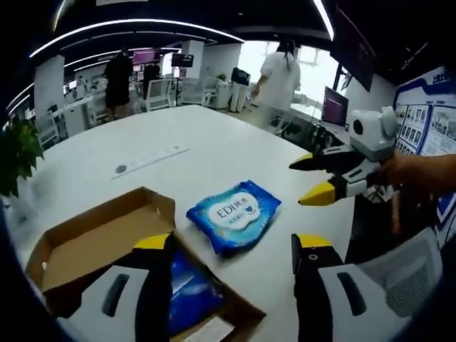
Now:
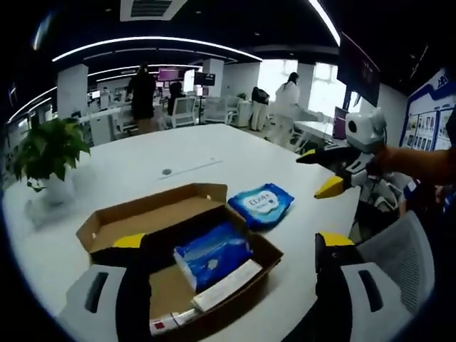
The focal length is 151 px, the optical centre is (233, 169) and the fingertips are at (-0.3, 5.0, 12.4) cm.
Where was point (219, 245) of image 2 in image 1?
[172, 294]
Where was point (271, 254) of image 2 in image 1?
[248, 311]
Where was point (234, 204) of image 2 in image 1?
[195, 220]
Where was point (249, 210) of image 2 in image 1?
[216, 227]
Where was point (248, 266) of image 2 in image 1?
[215, 326]
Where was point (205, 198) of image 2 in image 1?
[155, 211]
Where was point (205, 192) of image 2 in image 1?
[155, 203]
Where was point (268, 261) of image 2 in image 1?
[246, 315]
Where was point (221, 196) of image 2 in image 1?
[170, 215]
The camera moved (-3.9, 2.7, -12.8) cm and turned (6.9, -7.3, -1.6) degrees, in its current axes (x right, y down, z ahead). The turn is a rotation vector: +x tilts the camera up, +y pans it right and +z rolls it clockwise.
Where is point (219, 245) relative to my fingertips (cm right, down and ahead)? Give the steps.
Match in image 1: (172, 294)
Lens distortion: too large to triangulate
Estimated depth ~ 23.8 cm
Right of the camera ~ -2.5 cm
Down from the camera ~ 13.2 cm
Offset = (right, down, depth) - fingertips = (-2.5, 13.2, 23.8) - (-0.3, 5.0, 12.4) = (-2.2, 8.2, 11.4) cm
Is that point where the fingertips would close? no
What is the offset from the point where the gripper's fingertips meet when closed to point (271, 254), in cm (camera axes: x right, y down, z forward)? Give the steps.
Match in image 1: (248, 311)
Lens distortion: too large to triangulate
Estimated depth ~ 21.8 cm
Right of the camera ~ 6.4 cm
Down from the camera ~ 14.1 cm
Offset = (right, down, depth) - fingertips = (6.4, 14.1, 21.8) - (-0.3, 5.0, 12.4) = (6.7, 9.1, 9.4) cm
Is that point where the fingertips would close? no
